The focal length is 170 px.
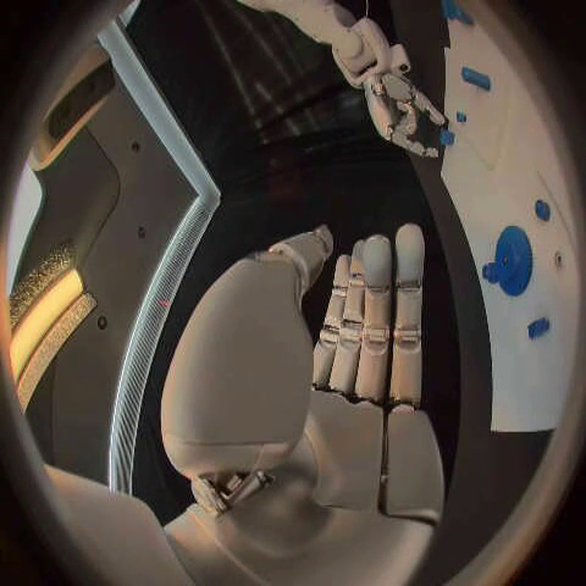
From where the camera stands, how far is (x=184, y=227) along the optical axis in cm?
136.2

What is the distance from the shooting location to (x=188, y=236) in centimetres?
140.0

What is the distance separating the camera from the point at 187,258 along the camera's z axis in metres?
1.387

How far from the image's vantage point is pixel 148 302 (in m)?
1.076
